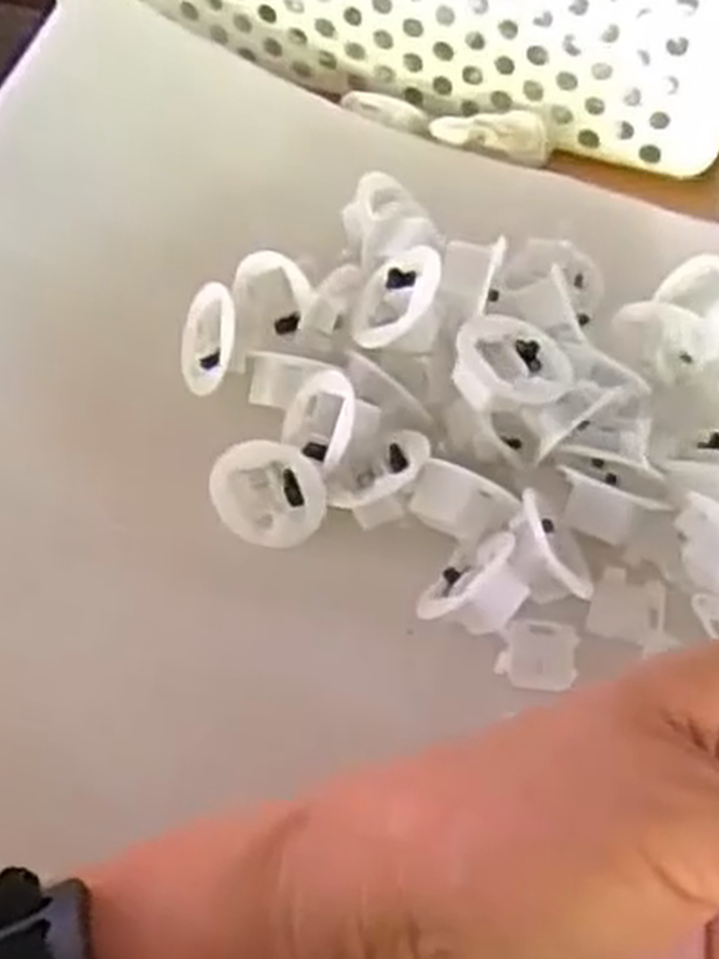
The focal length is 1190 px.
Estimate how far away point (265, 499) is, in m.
0.331
